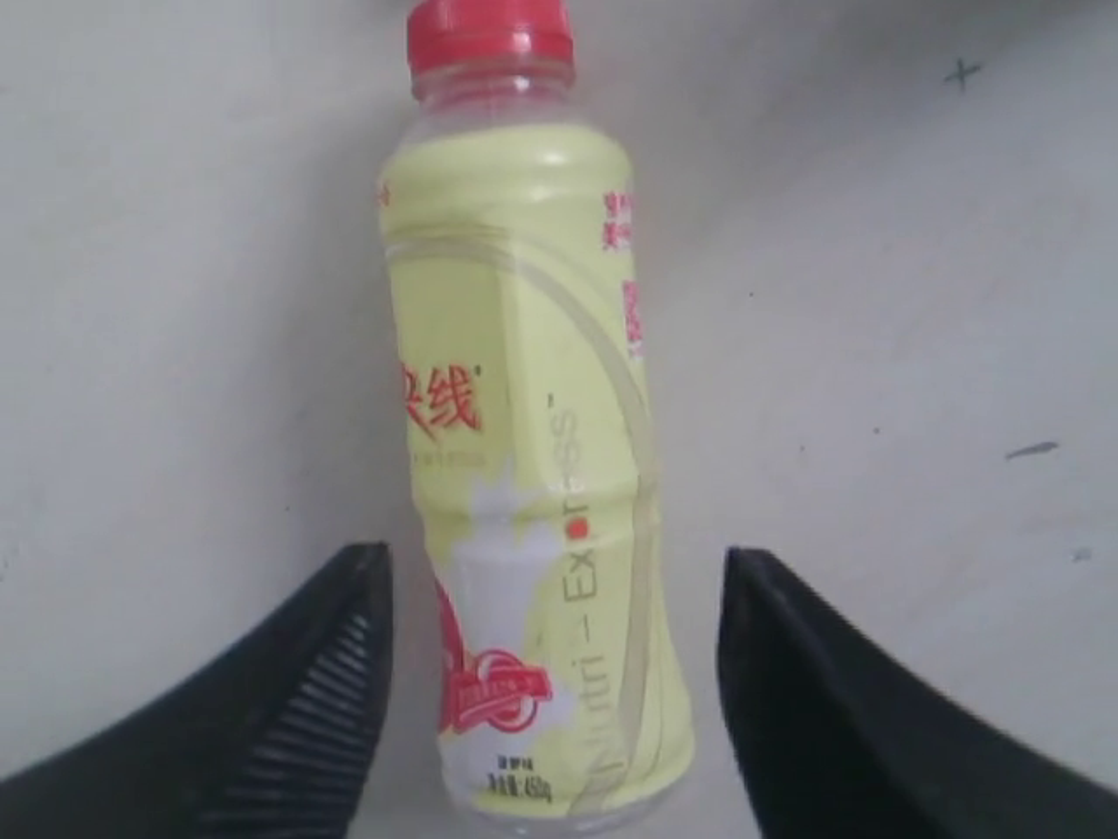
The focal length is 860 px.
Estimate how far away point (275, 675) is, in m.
0.081
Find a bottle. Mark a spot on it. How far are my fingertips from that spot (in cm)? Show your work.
Where the fingertips would meet: at (567, 610), depth ≈ 12.0 cm
Bottle: at (507, 196), depth ≈ 18.5 cm
Ahead = object depth - fingertip depth = 18.5 - 12.0 = 6.5 cm
Right of the fingertips ≈ -1.2 cm
Down from the fingertips ≈ -7.1 cm
Total distance = sqrt(ahead^2 + right^2 + down^2) = sqrt(6.5^2 + (-1.2)^2 + (-7.1)^2) = 9.7 cm
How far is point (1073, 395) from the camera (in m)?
0.235
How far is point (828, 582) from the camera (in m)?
0.245
